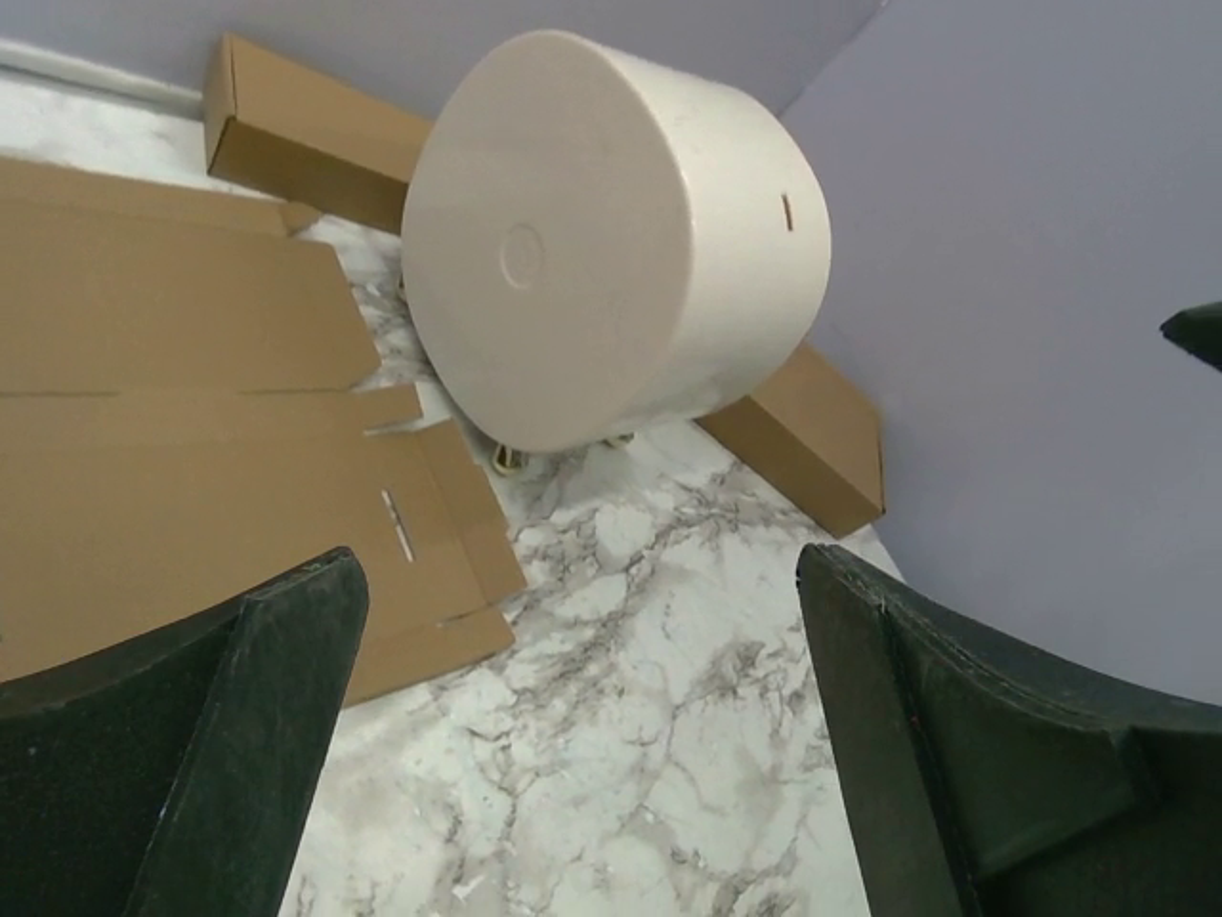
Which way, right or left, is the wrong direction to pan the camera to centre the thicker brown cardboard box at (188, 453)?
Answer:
right
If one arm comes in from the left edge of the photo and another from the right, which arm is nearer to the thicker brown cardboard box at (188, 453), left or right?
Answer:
left
